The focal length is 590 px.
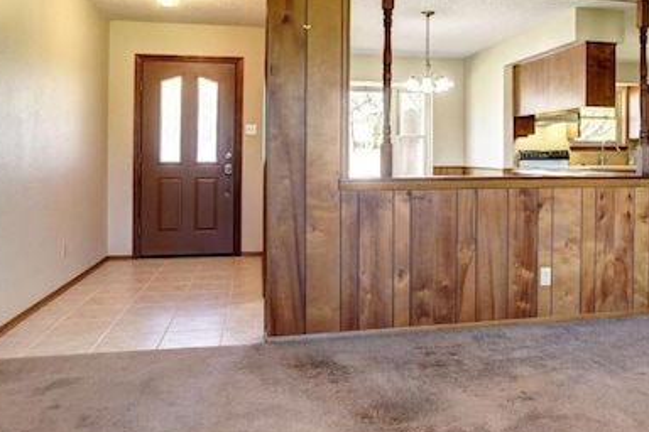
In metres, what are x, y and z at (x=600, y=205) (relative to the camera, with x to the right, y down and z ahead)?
(1.83, -0.07, 3.72)

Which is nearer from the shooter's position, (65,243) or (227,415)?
(227,415)

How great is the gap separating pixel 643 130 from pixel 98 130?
188 inches

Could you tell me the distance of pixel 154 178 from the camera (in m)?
6.36

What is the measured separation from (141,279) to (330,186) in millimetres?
2550

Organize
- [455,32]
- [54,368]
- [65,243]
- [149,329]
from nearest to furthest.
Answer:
[54,368]
[149,329]
[65,243]
[455,32]

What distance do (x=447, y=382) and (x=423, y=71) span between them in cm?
572

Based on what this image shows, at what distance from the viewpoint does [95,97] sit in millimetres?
5745

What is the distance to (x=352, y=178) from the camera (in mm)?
3526

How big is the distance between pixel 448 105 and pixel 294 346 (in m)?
5.32

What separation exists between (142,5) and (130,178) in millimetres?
1742

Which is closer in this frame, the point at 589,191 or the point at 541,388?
the point at 541,388

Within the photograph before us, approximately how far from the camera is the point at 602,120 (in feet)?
25.7

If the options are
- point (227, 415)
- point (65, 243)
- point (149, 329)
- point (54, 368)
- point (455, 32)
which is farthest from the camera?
point (455, 32)

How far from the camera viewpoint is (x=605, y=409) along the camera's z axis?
235cm

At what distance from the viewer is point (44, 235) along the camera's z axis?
4487 millimetres

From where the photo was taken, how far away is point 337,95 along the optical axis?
11.3ft

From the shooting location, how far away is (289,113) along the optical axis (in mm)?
3428

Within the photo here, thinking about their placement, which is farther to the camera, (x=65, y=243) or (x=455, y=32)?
(x=455, y=32)

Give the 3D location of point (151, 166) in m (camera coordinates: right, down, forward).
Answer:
(-1.73, -0.52, 6.34)

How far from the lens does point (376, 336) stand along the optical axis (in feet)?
11.5

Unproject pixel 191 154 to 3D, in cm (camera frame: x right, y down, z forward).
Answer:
(-134, -64, 634)

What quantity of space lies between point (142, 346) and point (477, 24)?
4296mm
